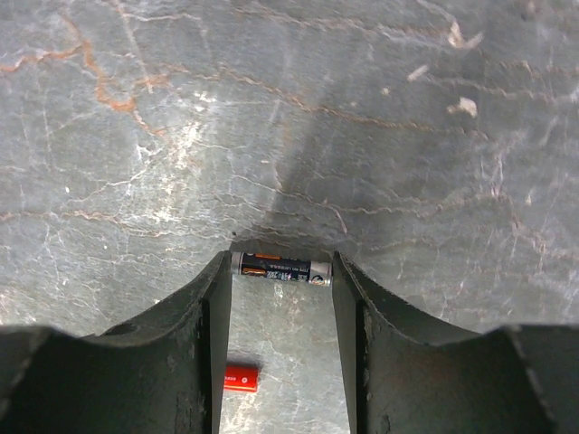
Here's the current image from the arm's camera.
- dist the spot at pixel column 535, row 27 to the spot at pixel column 437, row 230 (m): 0.081
- dist the spot at pixel column 453, row 127 to the spot at pixel column 488, row 56 (m): 0.027
- dist the spot at pixel column 436, row 237 to the spot at pixel column 77, row 136 (m): 0.155
- the spot at pixel column 488, row 56 camera depth (m): 0.129
